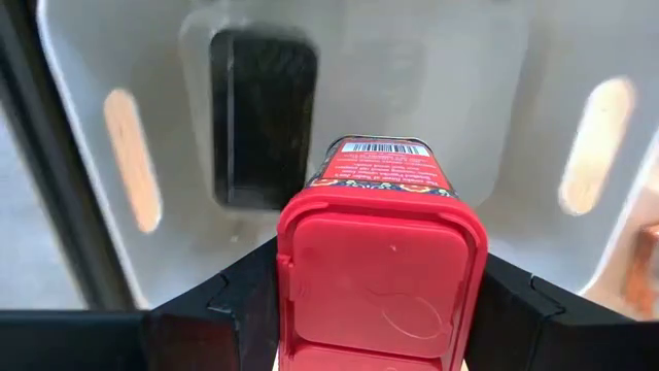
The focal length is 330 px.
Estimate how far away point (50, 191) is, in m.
0.178
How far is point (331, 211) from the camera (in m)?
0.074
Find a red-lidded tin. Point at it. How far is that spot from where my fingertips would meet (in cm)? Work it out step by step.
Where the fingertips would meet: pixel (363, 247), depth ≈ 11.0 cm
Red-lidded tin: pixel (383, 240), depth ≈ 7.2 cm
Forward = object depth − fingertip depth = 7.2 − 11.0 = -3.8 cm
Right of the fingertips ≈ 0.1 cm
Down from the fingertips ≈ -0.8 cm
Total distance = √(forward² + right² + down²) = √((-3.8)² + 0.1² + (-0.8)²) = 3.9 cm
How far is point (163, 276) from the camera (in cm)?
15.4
